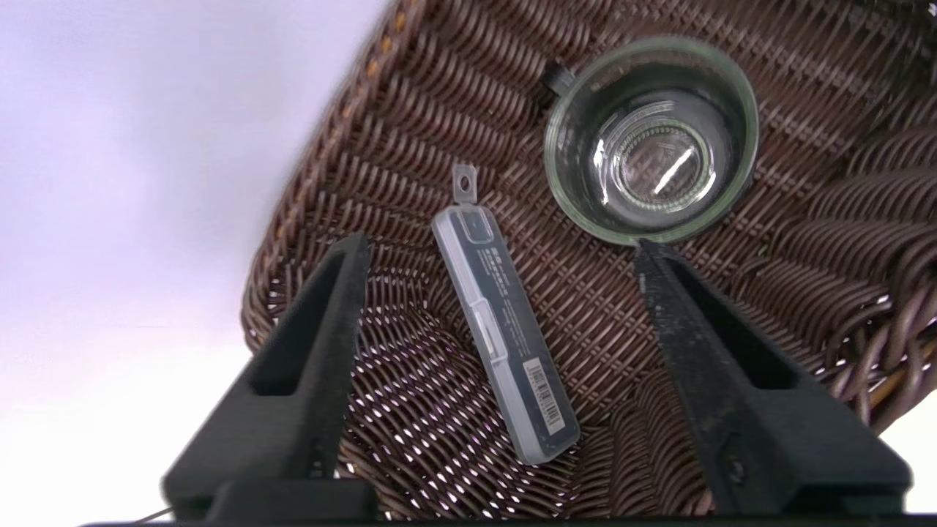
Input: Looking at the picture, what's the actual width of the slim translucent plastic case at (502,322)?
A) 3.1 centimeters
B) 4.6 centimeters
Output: A
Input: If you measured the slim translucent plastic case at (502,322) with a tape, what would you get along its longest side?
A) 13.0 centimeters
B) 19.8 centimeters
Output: A
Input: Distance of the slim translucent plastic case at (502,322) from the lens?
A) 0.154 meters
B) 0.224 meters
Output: B
